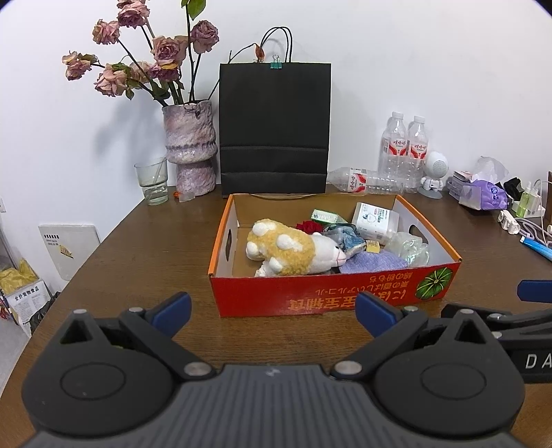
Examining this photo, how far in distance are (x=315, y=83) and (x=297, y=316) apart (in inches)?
18.94

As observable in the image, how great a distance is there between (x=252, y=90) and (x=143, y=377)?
1.942ft

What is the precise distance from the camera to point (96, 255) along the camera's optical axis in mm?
427

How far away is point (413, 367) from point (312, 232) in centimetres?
38.2

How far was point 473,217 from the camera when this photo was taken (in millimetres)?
563

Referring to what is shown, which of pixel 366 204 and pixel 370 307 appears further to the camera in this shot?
pixel 366 204

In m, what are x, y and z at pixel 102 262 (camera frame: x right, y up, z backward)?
(-0.326, -0.059, -0.410)

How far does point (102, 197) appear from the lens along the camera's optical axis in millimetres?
786

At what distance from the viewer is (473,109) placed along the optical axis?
0.58 metres

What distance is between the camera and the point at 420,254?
35.7cm

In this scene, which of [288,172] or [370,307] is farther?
[288,172]

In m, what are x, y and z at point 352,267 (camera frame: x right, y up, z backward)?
(0.115, -0.053, -0.366)

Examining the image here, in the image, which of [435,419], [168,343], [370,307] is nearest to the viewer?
[435,419]

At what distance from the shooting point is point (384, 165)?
26.72 inches

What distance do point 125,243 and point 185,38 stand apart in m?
0.44

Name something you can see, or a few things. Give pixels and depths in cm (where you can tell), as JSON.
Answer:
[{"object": "counter", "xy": [145, 248], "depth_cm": 45.0}, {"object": "drinking glass", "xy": [152, 181]}]

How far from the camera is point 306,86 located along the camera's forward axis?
0.51m

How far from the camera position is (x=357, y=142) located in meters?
0.68
